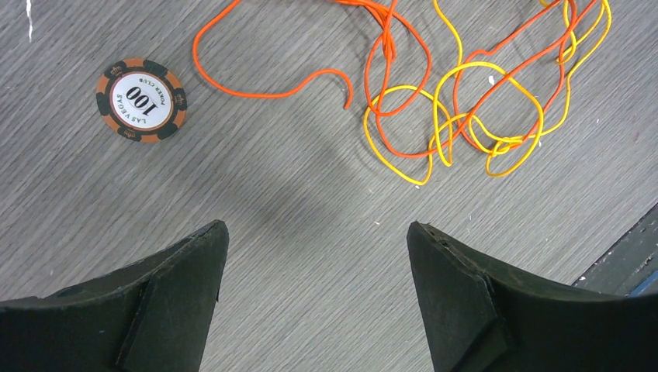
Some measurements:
Prompt: Give the poker chip's coordinates in the camera frame, in inches, with axes x right, y down, z forward.
Response: (-3.6, -1.8, 6.4)

